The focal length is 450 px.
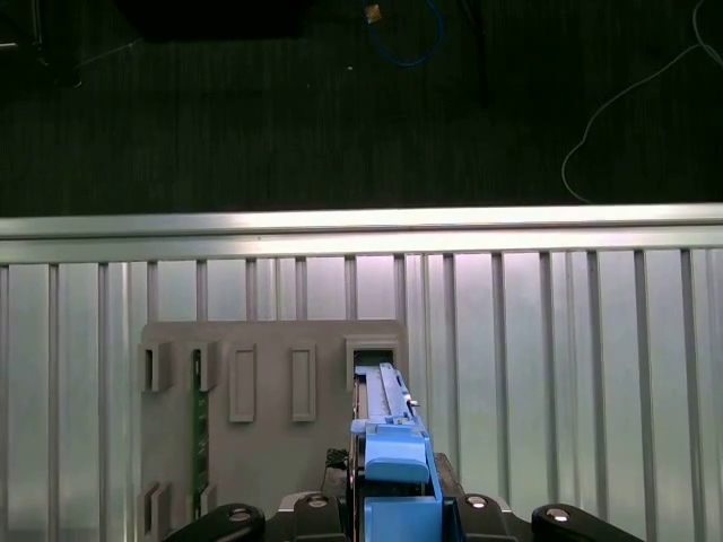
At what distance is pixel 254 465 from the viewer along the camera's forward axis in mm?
342

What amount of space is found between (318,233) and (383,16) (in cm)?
108.2

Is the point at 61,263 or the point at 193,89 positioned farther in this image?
the point at 193,89

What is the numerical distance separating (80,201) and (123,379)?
1.022m

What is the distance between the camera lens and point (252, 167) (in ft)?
3.856

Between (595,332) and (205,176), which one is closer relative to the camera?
(595,332)

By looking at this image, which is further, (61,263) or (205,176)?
(205,176)

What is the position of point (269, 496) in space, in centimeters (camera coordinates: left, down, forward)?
(7.1, 16.9, 34.2)

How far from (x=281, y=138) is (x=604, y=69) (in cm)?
91.2

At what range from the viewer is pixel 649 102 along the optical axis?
1.227m

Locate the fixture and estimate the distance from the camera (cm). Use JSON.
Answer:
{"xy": [272, 453], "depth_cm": 34.2}

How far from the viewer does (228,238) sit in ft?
1.169

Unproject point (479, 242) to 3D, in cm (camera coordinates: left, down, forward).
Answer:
(-9.6, -2.8, 36.4)

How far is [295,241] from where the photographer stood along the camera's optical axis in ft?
1.173

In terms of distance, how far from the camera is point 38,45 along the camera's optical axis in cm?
116.6

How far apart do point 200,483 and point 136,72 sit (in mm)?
1197

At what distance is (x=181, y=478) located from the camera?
1.122 ft

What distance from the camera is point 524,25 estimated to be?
1.221 m
